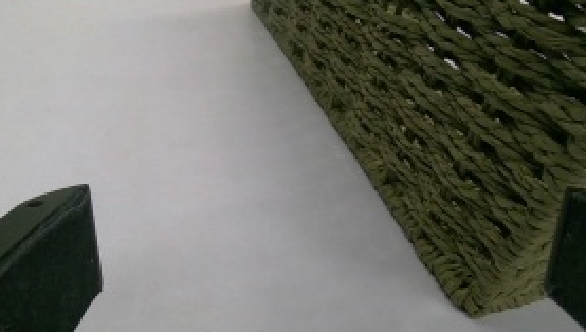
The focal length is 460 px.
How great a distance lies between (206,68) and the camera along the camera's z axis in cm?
25.6

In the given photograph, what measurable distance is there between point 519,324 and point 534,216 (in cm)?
4.7

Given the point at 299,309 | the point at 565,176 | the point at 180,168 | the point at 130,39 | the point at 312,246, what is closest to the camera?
the point at 565,176

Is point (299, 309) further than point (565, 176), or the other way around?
point (299, 309)

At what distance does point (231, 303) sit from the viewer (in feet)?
0.466

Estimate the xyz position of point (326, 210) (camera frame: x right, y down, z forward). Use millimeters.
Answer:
(13, 18, 179)

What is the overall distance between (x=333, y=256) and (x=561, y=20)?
96 mm

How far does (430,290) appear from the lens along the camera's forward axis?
154 millimetres

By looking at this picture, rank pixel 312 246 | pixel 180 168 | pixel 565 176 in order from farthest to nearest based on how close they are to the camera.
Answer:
pixel 180 168
pixel 312 246
pixel 565 176

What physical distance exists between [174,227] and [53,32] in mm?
179

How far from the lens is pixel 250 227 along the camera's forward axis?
0.168m

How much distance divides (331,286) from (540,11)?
0.097 meters

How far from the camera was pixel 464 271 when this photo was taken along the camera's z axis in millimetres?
147

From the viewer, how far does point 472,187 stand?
0.139 metres

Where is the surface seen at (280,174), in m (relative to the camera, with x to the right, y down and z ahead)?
(-0.006, 0.004, 0.193)

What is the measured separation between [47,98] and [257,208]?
12.3 centimetres

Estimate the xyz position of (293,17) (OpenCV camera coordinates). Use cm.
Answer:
(0.0, -8.0, 25.5)

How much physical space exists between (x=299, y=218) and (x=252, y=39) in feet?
0.507

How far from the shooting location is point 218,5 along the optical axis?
1.072ft

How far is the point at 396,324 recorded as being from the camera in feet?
0.467

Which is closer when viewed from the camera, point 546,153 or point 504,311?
point 546,153

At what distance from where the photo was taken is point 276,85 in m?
0.248

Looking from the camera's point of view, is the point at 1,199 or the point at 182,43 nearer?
the point at 1,199
